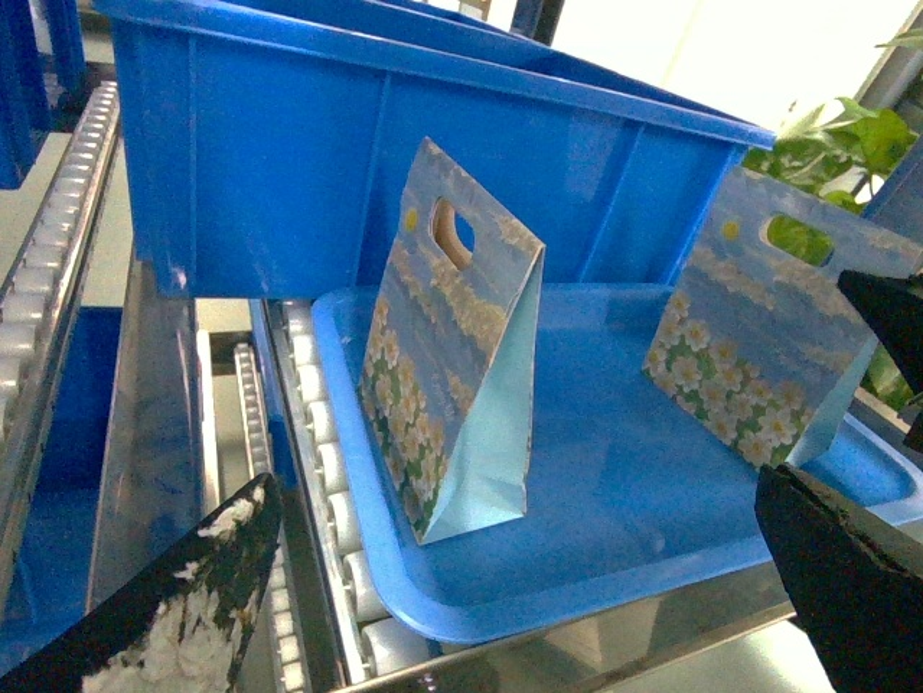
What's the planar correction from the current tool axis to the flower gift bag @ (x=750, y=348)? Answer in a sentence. The in-plane displacement from the gripper axis to the flower gift bag @ (x=750, y=348) amounts to 16.3 cm to the right and 10.6 cm down.
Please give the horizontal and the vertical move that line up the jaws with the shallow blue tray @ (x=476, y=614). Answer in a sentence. The move is 0.8 cm to the left and 12.2 cm down.
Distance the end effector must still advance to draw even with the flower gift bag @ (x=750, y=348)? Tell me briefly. 23.7 cm ahead.
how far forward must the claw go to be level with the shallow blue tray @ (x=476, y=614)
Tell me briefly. Something like 6.4 cm.
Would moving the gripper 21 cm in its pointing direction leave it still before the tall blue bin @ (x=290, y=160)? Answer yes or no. Yes
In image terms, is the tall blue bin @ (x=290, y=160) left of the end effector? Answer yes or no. Yes
